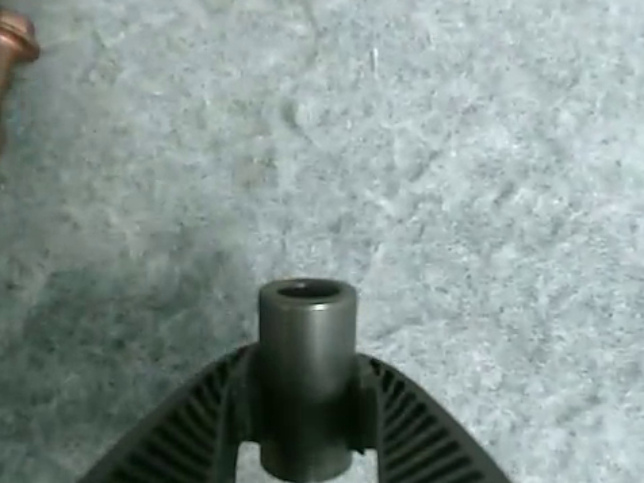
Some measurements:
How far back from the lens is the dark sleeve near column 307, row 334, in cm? About 10.6 cm.
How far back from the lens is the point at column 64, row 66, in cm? About 19.5 cm.
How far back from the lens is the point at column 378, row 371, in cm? About 11.9 cm.
